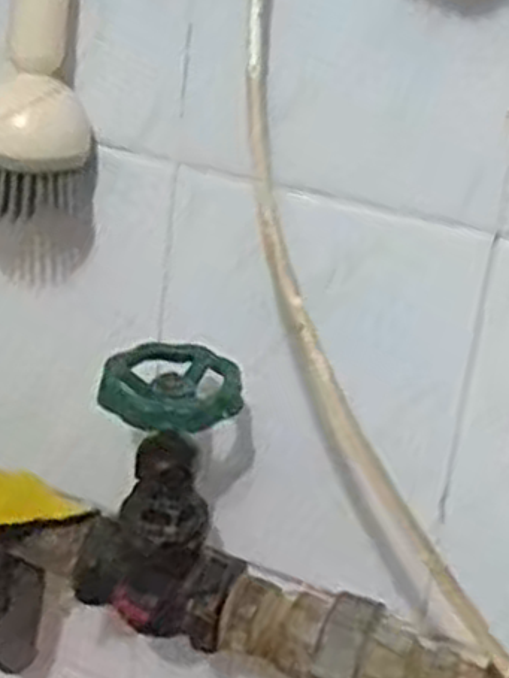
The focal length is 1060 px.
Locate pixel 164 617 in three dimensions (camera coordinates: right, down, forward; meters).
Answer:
(-0.040, 0.123, 0.491)

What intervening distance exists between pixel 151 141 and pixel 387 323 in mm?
141

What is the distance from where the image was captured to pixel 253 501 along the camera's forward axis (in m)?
0.551

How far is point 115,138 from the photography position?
19.76 inches

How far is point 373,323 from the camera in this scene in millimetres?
492

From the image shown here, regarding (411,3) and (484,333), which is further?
(484,333)

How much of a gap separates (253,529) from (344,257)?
0.156m

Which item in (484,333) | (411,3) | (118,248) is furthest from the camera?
(118,248)

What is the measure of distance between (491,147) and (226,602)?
22.8 cm

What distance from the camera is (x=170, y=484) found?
1.575ft

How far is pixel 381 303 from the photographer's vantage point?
19.13 inches

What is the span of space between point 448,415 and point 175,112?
19.0cm

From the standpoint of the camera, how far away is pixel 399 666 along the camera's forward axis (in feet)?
1.507

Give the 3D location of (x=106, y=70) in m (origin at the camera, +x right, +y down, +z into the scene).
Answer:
(-0.071, -0.128, 0.491)

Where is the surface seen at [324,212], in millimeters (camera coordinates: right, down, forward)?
(32, -57, 474)

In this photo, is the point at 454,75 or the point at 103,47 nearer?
the point at 454,75

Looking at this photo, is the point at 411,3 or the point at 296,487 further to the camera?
the point at 296,487

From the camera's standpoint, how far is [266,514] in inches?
21.53

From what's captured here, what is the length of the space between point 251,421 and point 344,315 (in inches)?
3.11

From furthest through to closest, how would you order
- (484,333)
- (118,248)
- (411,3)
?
(118,248)
(484,333)
(411,3)

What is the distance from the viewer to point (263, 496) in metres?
0.546

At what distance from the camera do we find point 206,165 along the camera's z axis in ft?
1.635

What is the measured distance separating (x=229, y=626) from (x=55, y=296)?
18.9 centimetres
